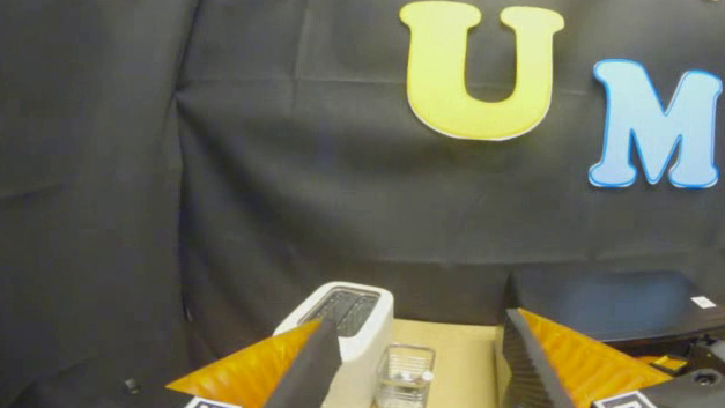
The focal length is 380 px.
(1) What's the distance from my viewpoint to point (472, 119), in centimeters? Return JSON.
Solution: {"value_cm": 68.6}
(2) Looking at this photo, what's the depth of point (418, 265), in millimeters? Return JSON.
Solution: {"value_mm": 769}
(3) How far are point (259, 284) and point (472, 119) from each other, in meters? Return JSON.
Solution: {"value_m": 0.626}
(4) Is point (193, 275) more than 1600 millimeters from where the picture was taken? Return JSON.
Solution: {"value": false}
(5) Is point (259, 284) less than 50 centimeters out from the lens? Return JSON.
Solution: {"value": false}
